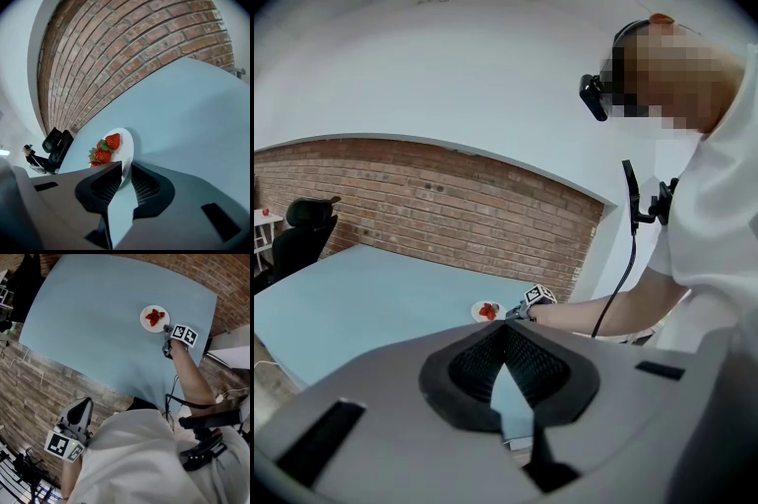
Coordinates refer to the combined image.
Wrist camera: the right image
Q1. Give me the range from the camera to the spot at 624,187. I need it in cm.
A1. The range from the camera to the spot at 624,187 is 74.5cm.

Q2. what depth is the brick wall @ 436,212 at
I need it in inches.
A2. In camera coordinates, the brick wall @ 436,212 has a depth of 30.7in.

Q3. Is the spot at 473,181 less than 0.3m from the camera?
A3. no

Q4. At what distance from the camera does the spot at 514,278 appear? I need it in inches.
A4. The distance between the lens and the spot at 514,278 is 38.1in.

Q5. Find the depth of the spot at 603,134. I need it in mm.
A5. The depth of the spot at 603,134 is 639mm.

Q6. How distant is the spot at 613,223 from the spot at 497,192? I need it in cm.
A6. Measured in 3D, the distance from the spot at 497,192 to the spot at 613,223 is 75.6cm.

